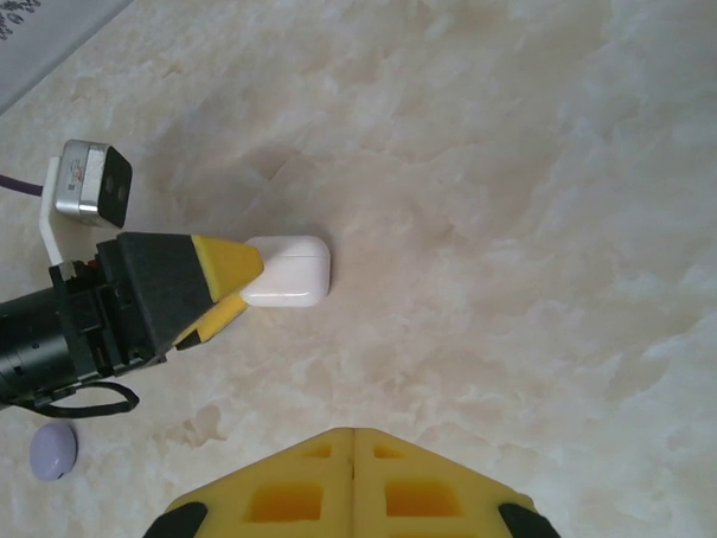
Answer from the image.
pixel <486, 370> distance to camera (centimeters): 24.0
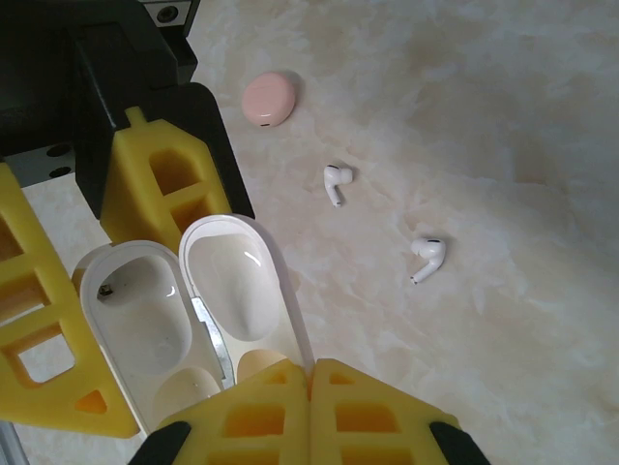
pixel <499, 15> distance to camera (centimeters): 28.8
